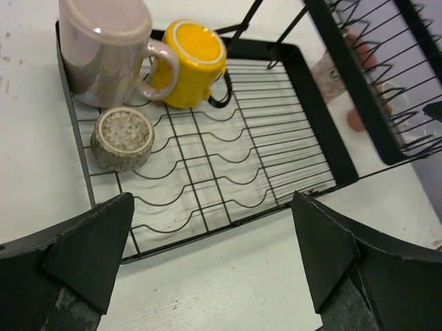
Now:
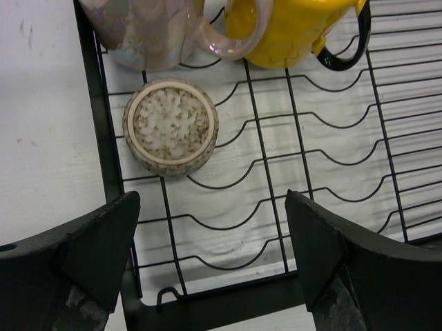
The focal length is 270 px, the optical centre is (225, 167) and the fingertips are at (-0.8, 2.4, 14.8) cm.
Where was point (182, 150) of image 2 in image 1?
[133, 146]
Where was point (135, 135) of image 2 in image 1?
[103, 137]
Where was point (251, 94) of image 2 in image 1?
[170, 122]
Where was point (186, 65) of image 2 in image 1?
[127, 105]
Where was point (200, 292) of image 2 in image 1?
[149, 250]
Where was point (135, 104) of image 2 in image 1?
[102, 119]
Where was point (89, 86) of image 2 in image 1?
[69, 111]
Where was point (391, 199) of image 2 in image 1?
[265, 182]
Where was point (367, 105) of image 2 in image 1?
[241, 129]
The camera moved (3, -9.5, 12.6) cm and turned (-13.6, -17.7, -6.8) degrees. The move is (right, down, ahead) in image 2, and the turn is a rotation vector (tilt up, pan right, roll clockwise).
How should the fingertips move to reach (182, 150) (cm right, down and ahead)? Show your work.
Same point in image 1: (133, 146)
Lens distortion: small
Corrected for the turn = (133, 146) rotated by (13.6, 17.7, 6.8) degrees = (225, 76)
Shift in y = 76 - 150 = -74 px
Pixels from centre = 76 - 167 = -91 px
Depth = (focal length * move down - pixels from centre * move ahead) / shift = (270 * (-9.5) - (-91) * 12.6) / (-74) = (-2565 - (-1146.6)) / (-74) = -1418.4 / (-74) = 19.2 cm
Right of the camera = (x - centre x) * depth / focal length = (182 - 225) * 19.2 / 270 = -3.1 cm
Down from the camera = (y - centre y) * depth / focal length = (150 - 167) * 19.2 / 270 = -1.2 cm
Offset = (right, down, depth) - fingertips = (-3.1, -1.2, 19.2) - (-0.8, 2.4, 14.8) = (-2.3, -3.6, 4.4) cm
Between the fingers? no
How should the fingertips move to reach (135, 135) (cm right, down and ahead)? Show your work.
Same point in image 1: (103, 137)
Lens distortion: small
Corrected for the turn = (103, 137) rotated by (13.6, 17.7, 6.8) degrees = (198, 65)
Shift in y = 65 - 135 = -70 px
Pixels from centre = 65 - 167 = -102 px
Depth = (focal length * move down - pixels from centre * move ahead) / shift = (270 * (-9.5) - (-102) * 12.6) / (-70) = (-2565 - (-1285.2)) / (-70) = -1279.8 / (-70) = 18.3 cm
Right of the camera = (x - centre x) * depth / focal length = (135 - 225) * 18.3 / 270 = -6.1 cm
Down from the camera = (y - centre y) * depth / focal length = (135 - 167) * 18.3 / 270 = -2.2 cm
Offset = (right, down, depth) - fingertips = (-6.1, -2.2, 18.3) - (-0.8, 2.4, 14.8) = (-5.3, -4.6, 3.5) cm
Between the fingers? no
